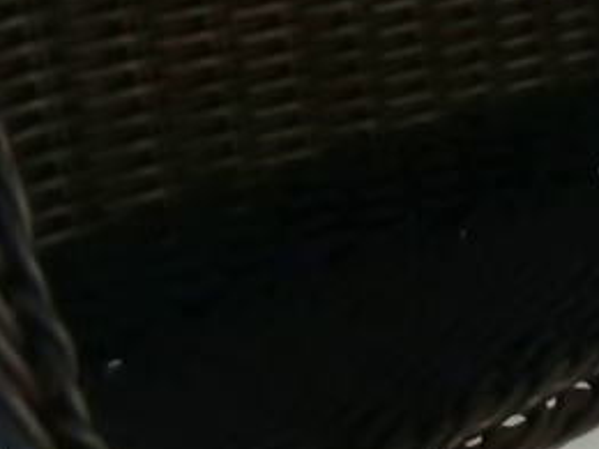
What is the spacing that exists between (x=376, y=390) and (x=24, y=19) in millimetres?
110

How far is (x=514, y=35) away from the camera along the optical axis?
1.083 ft

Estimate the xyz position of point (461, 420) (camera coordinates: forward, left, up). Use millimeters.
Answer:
(218, -29, -36)

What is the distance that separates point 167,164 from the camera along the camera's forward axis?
0.918ft

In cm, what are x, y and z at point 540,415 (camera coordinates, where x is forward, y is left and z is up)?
(23.0, -4.5, -3.6)

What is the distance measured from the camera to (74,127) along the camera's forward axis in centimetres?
26.7

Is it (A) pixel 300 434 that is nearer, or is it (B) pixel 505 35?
(A) pixel 300 434

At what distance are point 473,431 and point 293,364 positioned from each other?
0.048 m

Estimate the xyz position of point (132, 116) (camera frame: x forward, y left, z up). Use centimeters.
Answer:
(27.4, 3.8, 2.5)

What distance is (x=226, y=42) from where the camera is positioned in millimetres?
287

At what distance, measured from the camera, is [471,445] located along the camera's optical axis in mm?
221

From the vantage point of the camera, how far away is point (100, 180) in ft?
0.890

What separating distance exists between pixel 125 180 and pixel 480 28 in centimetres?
10.8

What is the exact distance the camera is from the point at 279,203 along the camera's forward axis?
295mm

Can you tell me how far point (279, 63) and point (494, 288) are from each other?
0.246 ft

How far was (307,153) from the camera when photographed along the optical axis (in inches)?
11.78

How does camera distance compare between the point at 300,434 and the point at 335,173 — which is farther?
the point at 335,173

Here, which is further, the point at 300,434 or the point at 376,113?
the point at 376,113

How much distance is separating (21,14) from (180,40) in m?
0.039

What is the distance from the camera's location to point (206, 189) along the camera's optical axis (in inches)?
11.24

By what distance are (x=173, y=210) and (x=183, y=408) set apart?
0.058 m
